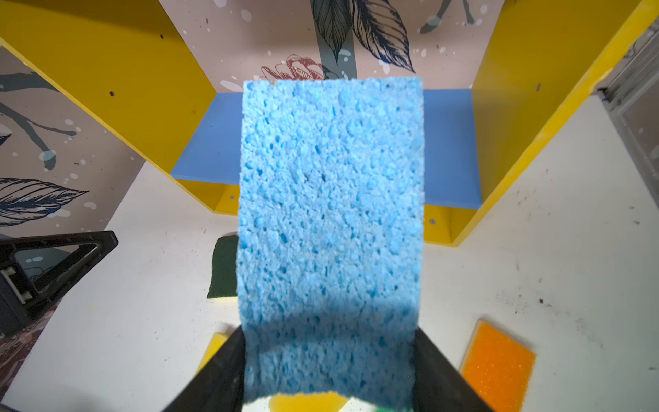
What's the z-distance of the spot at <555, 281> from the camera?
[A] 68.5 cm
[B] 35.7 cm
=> [B]
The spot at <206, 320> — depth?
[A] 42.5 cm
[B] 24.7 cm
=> [A]
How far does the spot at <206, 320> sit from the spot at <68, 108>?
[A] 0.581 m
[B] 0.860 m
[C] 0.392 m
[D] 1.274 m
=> [A]
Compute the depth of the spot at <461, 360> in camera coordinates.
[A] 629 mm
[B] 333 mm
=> [B]
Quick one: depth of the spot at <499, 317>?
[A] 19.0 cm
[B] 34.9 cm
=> [B]
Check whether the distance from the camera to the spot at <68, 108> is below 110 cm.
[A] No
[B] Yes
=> [B]
